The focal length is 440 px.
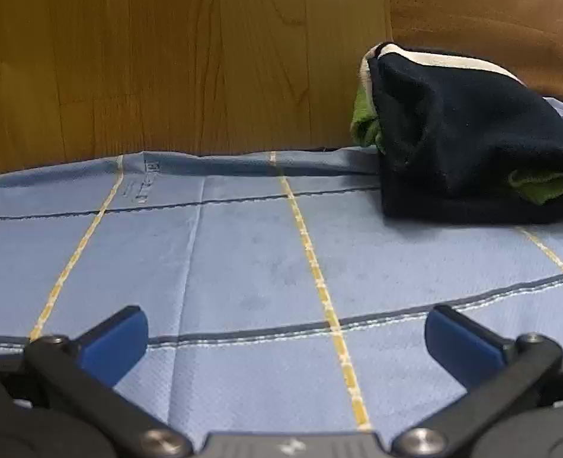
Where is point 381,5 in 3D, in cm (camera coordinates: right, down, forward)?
(10.5, -23.6, 42.2)

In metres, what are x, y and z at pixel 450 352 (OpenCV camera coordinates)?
(0.047, 0.035, 0.115)

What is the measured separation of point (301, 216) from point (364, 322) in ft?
0.400

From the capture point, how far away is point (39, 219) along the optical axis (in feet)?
1.069

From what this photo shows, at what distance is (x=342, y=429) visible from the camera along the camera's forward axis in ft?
0.517

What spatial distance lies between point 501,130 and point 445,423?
0.317 m

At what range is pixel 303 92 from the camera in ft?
1.466

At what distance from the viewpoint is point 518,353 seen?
8.7 cm

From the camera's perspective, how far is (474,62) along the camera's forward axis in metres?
0.366

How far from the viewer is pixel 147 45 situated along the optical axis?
400 millimetres

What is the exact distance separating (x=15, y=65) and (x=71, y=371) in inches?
16.76

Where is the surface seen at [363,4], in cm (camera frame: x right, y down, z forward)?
(8.5, -23.5, 42.0)

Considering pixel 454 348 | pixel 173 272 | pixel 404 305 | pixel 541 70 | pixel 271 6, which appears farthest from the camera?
pixel 541 70

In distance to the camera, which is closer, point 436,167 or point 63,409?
point 63,409

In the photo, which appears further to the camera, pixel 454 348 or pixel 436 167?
pixel 436 167

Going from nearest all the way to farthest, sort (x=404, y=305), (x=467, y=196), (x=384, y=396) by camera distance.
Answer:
(x=384, y=396) → (x=404, y=305) → (x=467, y=196)

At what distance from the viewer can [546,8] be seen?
1.509ft

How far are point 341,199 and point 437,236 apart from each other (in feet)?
0.282

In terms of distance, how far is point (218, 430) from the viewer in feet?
0.522

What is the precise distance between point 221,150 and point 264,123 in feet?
0.170

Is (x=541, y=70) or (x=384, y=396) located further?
(x=541, y=70)

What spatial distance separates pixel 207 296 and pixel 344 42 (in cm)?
32.0

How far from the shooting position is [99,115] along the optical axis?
41.7cm
